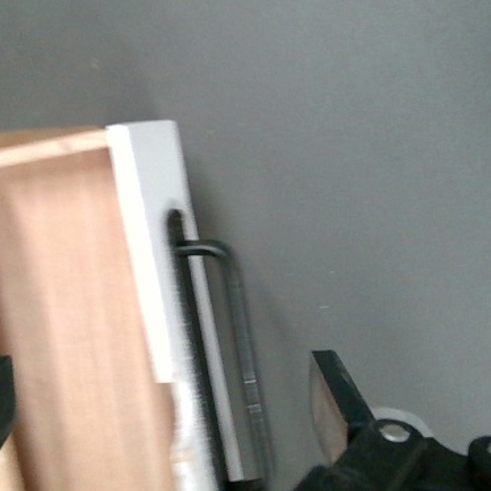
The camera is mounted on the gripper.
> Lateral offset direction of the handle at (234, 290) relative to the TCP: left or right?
right
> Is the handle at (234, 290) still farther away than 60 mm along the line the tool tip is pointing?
yes
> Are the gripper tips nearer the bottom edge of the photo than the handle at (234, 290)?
yes
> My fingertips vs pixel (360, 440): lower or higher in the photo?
higher
